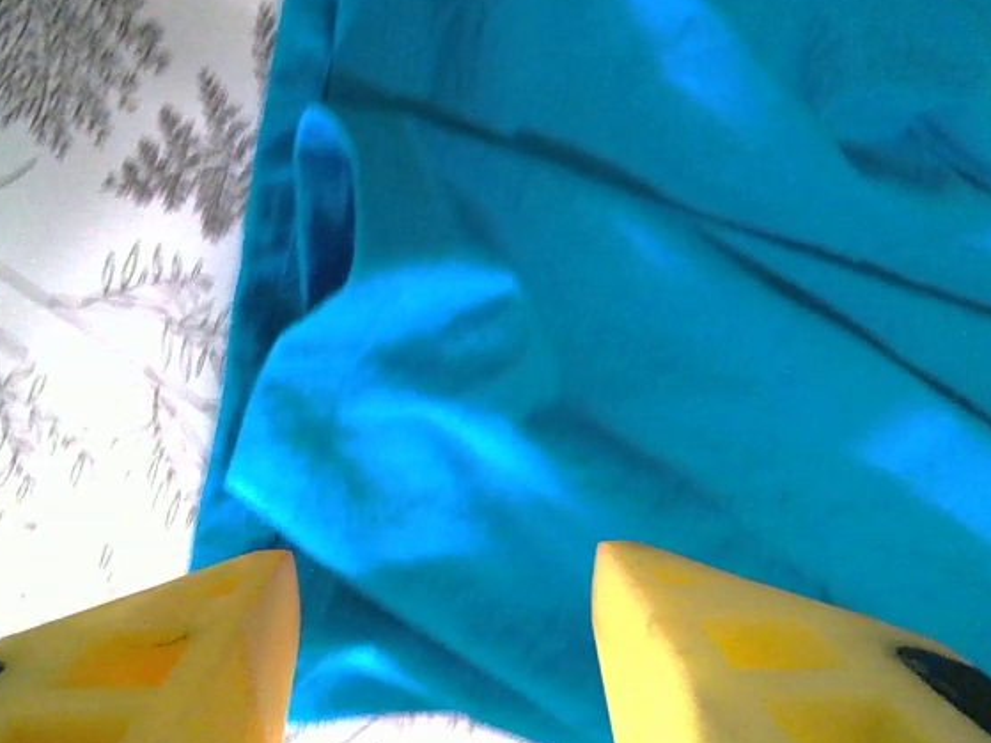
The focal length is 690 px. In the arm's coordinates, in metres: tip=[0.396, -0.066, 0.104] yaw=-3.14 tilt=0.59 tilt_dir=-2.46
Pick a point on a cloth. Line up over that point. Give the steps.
Cloth: pixel (623, 220)
Going straight down, the gripper lands at: (300, 455)
Error right in the picture ≈ 0.101 m
Error up in the picture ≈ 0.055 m
Picture right, in the arm's axes = (cos(yaw), sin(yaw)) = (cos(-3.14), sin(-3.14)) = (-1.000, -0.002)
Picture up, in the arm's axes = (-sin(yaw), cos(yaw)) = (0.002, -1.000)
Move = error right × picture right + error up × picture up = 0.101 × (-1.000, -0.002) + 0.055 × (0.002, -1.000) = (-0.101, -0.055) m
Goal = tip + move = (0.396, -0.066) + (-0.101, -0.055) = (0.295, -0.121) m
Distance to move = √((-0.101)² + (-0.055)²) = 0.115 m
Lined up before the move (within 0.02 m)? 0.115 ≥ 0.02, so no
